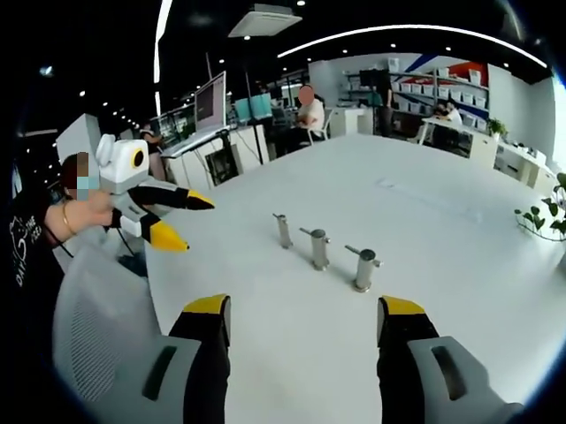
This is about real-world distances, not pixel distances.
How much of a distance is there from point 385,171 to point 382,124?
3709mm

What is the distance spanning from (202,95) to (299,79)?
5708mm

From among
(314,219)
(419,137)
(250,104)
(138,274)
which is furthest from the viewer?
(419,137)

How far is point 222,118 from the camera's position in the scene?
2.078 ft

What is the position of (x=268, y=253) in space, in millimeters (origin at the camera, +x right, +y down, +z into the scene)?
(-45, 65, 315)

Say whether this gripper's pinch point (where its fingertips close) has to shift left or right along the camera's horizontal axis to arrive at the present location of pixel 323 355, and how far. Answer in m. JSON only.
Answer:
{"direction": "right", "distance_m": 0.028}

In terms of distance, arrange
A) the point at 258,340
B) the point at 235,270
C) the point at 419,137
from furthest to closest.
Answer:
the point at 419,137 > the point at 235,270 > the point at 258,340

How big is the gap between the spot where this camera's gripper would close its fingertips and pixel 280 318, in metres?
0.114

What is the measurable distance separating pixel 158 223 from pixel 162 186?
0.290ft

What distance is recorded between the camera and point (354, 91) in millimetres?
4404

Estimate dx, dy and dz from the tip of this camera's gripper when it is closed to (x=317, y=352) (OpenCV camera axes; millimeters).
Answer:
(22, 92, 44)

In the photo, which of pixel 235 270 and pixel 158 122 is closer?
pixel 235 270

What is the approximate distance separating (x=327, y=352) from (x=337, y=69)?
6.355 m

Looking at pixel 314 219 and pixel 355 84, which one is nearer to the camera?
pixel 314 219

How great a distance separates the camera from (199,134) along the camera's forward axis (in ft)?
2.361

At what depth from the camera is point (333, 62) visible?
167.12 inches

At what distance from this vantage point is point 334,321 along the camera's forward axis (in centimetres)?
19.9

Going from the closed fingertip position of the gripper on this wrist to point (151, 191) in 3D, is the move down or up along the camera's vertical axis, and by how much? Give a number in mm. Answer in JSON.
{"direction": "up", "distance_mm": 98}

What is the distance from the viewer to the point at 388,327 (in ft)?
0.224

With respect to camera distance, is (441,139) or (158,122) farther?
(158,122)

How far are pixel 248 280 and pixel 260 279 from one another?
18mm

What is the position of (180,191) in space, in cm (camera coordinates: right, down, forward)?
(-16.8, -3.7, 23.9)

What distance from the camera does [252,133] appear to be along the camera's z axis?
203.4 cm

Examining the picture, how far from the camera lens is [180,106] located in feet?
12.183

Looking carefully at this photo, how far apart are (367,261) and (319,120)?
8.485ft

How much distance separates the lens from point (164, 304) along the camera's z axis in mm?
234

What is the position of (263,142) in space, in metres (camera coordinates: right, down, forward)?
(-0.385, -0.921, 2.209)
